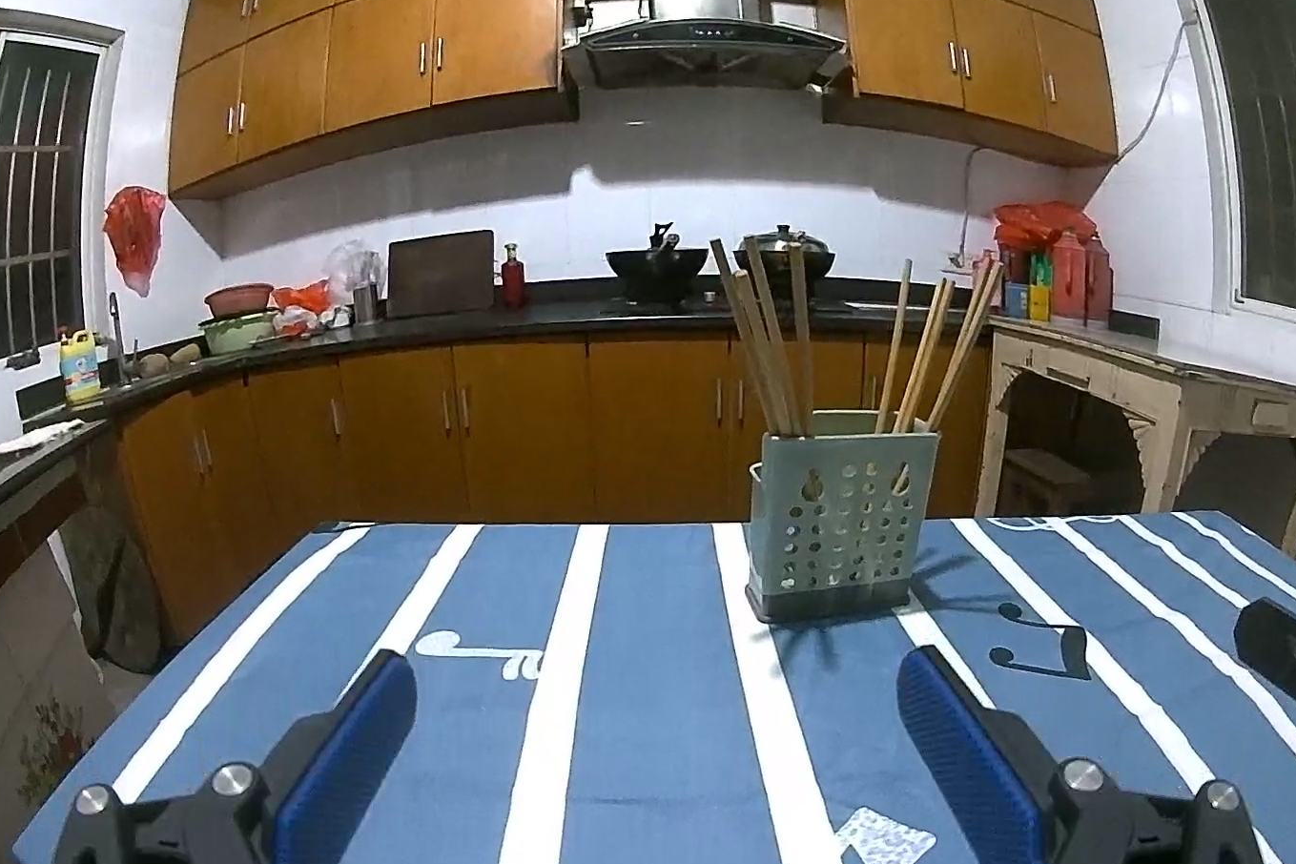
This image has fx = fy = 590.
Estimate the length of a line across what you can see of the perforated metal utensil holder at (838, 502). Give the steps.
Physical size: about 15.6 cm
Edge pixels: (837, 615), (847, 411)
Size in the image = sqrt((847 - 837)^2 + (615 - 411)^2) = 204 px
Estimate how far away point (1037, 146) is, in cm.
157.5
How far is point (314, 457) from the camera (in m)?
1.605
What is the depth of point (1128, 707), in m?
0.282
